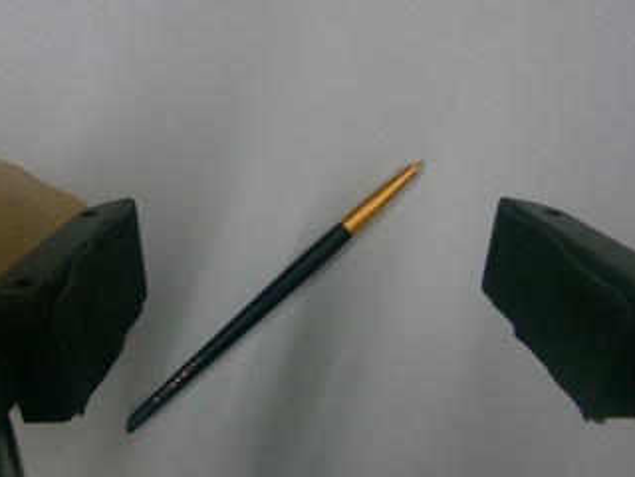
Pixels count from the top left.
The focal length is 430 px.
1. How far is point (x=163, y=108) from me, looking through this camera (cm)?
17.3 cm
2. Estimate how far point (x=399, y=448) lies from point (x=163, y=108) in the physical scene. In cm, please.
16.3 cm
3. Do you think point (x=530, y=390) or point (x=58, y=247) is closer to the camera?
point (x=58, y=247)
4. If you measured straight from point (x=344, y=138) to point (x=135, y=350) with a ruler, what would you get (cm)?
11.8 cm
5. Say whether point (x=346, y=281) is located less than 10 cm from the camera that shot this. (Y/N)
N
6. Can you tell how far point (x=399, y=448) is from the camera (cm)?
16.3 cm
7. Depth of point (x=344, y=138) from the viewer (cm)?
17.6 cm
